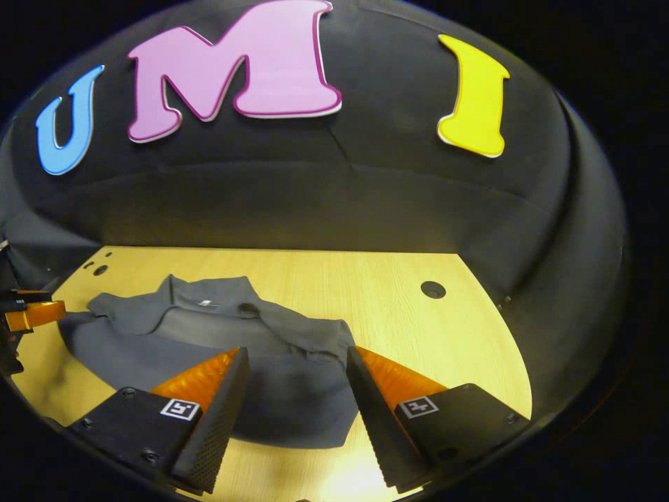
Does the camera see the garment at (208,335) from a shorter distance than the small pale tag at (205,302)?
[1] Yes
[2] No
1
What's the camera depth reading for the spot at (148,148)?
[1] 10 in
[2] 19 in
1
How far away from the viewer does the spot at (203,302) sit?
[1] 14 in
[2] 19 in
1
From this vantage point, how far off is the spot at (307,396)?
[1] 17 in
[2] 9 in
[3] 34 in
2
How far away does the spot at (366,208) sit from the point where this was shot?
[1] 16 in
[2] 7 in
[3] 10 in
1
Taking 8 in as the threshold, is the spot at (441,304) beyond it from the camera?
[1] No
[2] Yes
2
